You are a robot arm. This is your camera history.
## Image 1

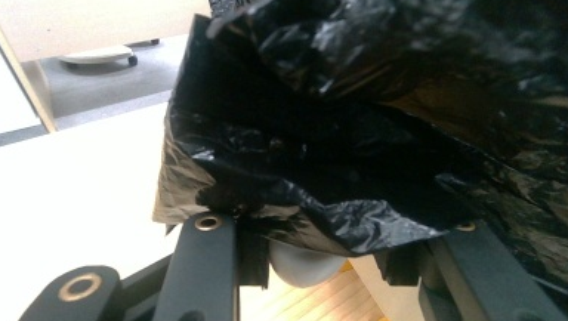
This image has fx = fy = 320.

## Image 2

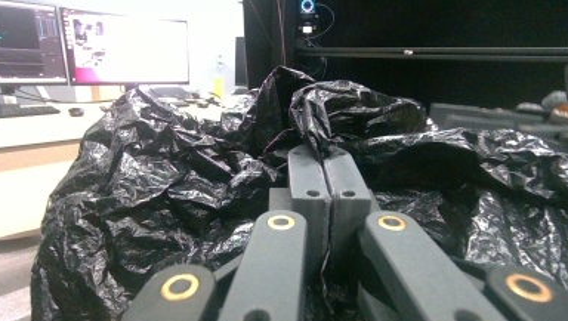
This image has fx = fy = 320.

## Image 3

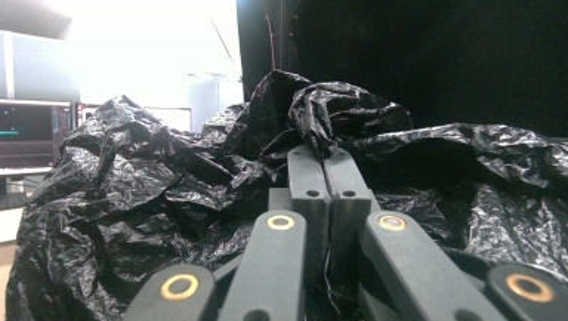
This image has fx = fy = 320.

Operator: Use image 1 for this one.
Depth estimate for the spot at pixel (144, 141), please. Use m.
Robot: 0.405
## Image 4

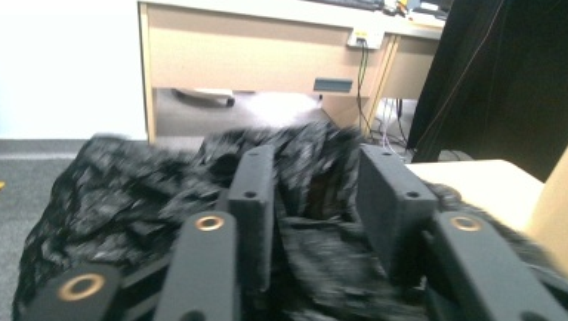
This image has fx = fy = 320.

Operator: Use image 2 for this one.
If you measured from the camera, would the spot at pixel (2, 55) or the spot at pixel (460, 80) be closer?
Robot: spot at pixel (460, 80)
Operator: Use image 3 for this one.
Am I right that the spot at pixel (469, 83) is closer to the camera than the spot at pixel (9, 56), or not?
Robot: yes
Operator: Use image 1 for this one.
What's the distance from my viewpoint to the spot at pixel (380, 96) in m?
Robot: 0.060
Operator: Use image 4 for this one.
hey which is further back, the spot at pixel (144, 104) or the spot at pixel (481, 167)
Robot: spot at pixel (144, 104)
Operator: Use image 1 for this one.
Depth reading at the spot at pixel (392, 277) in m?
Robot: 0.081
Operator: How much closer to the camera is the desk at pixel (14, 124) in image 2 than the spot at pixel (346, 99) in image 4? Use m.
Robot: 0.715
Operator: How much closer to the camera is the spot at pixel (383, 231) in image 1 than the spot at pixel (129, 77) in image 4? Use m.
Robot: 1.255
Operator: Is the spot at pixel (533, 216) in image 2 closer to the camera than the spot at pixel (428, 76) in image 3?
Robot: yes
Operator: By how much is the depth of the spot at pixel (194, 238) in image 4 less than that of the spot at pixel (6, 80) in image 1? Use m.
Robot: 1.101
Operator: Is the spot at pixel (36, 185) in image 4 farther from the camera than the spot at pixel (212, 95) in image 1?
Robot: yes
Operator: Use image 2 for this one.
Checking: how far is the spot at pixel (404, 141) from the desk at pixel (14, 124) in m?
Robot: 1.548
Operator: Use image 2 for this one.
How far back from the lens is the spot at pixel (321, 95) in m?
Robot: 0.122
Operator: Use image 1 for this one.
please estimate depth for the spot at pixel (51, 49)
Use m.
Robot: 1.204
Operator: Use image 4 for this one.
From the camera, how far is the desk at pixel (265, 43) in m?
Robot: 1.411
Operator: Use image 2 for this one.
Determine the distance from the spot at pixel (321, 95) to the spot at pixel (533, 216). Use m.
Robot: 0.079
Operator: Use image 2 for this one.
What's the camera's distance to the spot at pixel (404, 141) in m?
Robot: 0.111
